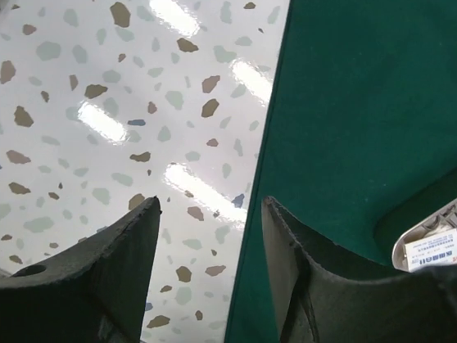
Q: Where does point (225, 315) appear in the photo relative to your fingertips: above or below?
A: Below
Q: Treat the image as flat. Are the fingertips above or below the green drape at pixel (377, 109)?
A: Below
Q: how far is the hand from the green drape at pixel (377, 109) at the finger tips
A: About 0.248 meters
